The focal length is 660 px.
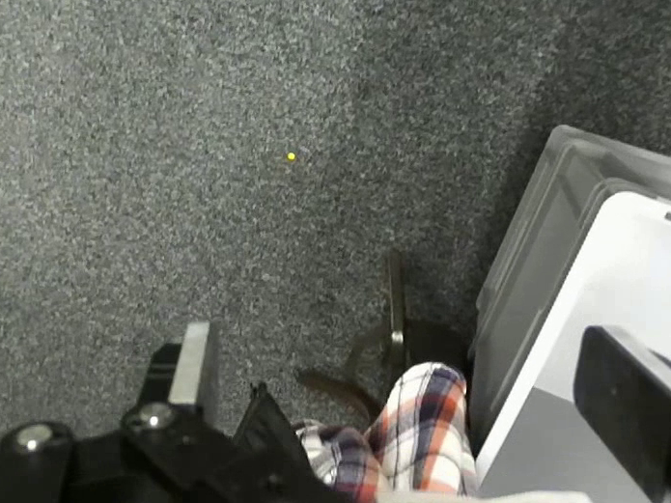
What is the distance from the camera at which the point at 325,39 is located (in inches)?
52.40

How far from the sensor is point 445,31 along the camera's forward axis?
4.199 ft

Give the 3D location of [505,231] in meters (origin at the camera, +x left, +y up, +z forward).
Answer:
(-0.332, 0.039, 1.352)

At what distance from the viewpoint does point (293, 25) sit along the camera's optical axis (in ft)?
4.391

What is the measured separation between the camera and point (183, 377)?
0.418 feet

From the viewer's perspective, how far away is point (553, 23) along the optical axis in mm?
1239

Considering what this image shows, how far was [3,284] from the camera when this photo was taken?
168.6 cm

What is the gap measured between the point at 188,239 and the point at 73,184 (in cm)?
32.3

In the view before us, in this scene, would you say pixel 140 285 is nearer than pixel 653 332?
No

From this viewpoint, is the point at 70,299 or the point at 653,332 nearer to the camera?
the point at 653,332

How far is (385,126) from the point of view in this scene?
1.352 meters

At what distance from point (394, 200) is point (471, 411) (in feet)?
2.120

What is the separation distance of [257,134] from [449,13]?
1.467 feet

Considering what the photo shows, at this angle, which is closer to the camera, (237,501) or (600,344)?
(237,501)

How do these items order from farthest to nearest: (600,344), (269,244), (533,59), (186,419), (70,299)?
(70,299) → (269,244) → (533,59) → (600,344) → (186,419)

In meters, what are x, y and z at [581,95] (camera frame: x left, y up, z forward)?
(-0.441, 0.283, 1.259)

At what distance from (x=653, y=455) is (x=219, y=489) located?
89mm

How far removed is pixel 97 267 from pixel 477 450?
1180 mm

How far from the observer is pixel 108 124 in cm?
149.0

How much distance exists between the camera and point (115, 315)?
1.625 meters

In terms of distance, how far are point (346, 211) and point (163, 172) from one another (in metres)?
0.433

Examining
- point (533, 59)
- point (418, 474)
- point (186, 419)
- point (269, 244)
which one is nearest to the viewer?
point (186, 419)

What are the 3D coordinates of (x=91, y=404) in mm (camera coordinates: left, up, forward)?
(662, -414, 1722)
